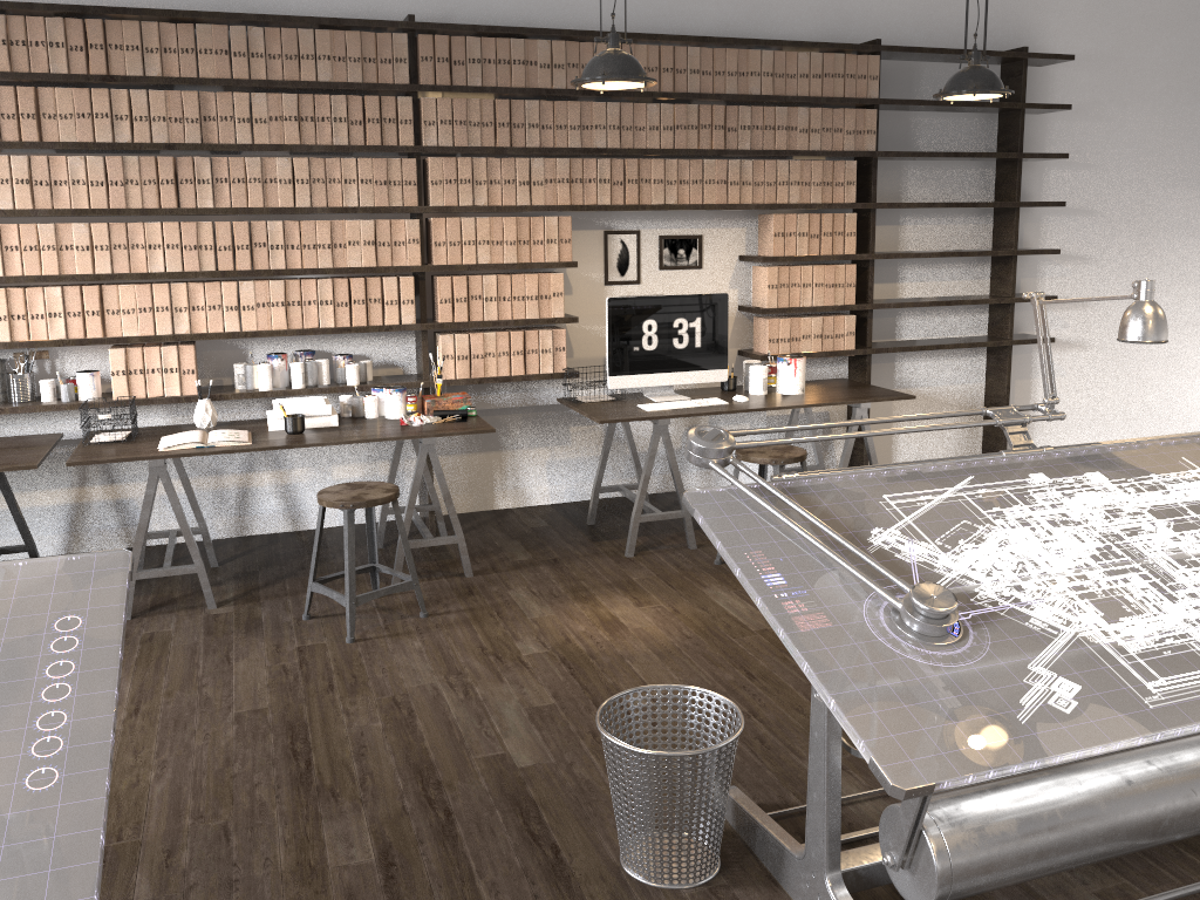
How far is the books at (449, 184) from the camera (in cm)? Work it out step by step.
Endpoints: (449, 157), (451, 206)
True size ≈ 23.3 cm
Size in pixels = √((451 − 449)² + (206 − 157)²) = 49 px
Focal length ≈ 1040 px
Depth = focal length × true size / size in pixels = 1040 × 23.3 / 49 = 494.5 cm
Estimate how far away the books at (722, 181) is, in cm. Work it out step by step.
Endpoints: (721, 159), (721, 204)
True size ≈ 23.4 cm
Size in pixels = 204 − 159 = 45 px
Depth = focal length × true size / size in pixels = 1040 × 23.4 / 45 = 540.8 cm
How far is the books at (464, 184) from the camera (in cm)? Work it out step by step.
Endpoints: (464, 157), (466, 206)
True size ≈ 23.4 cm
Size in pixels = √((466 − 464)² + (206 − 157)²) = 49 px
Depth = focal length × true size / size in pixels = 1040 × 23.4 / 49 = 496.7 cm
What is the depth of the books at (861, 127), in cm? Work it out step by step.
Endpoints: (860, 108), (860, 150)
True size ≈ 22.7 cm
Size in pixels = 150 − 108 = 42 px
Depth = focal length × true size / size in pixels = 1040 × 22.7 / 42 = 562.1 cm
